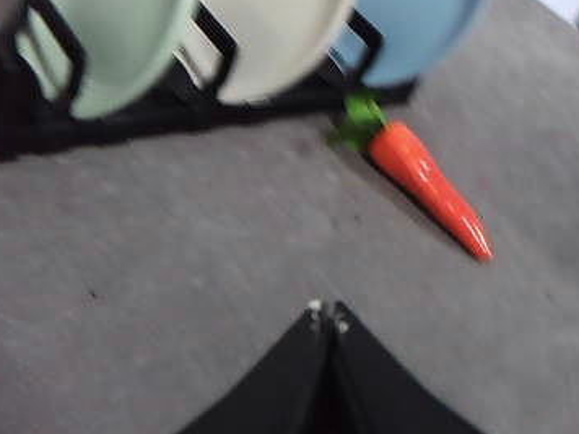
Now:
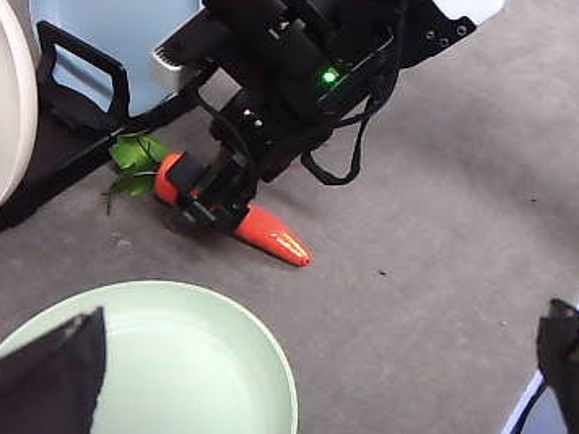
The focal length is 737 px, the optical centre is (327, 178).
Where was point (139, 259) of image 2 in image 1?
[342, 194]
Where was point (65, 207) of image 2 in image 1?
[290, 131]
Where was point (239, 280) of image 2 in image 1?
[424, 248]
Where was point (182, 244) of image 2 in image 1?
[380, 200]
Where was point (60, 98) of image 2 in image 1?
hidden
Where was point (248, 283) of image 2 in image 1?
[431, 254]
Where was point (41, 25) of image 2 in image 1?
out of view
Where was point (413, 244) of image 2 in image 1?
out of view
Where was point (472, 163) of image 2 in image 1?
out of view
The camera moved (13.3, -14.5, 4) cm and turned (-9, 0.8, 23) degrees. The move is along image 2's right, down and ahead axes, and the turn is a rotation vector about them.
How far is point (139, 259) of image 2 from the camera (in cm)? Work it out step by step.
In image 1: (342, 194)
Lens distortion: small
Without the rotation = (342, 194) rotated by (9, -0.8, -23) degrees = (314, 76)
Disparity in y = 76 − 259 = -183 px
Pixels from centre = 76 − 178 = -102 px
Depth = (focal length × move down − pixels from centre × move ahead) ÷ disparity = (737 × (-14.5) − (-102) × 4) ÷ (-183) = (-10686.5 − (-408)) ÷ (-183) = -10278.5 ÷ (-183) = 56.2 cm
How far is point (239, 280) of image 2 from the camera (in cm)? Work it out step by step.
In image 1: (424, 248)
Lens distortion: small
Without the rotation = (424, 248) rotated by (9, -0.8, -23) degrees = (411, 94)
Disparity in y = 94 − 280 = -186 px
Pixels from centre = 94 − 178 = -84 px
Depth = (focal length × move down − pixels from centre × move ahead) ÷ disparity = (737 × (-14.5) − (-84) × 4) ÷ (-186) = (-10686.5 − (-336)) ÷ (-186) = -10350.5 ÷ (-186) = 55.6 cm
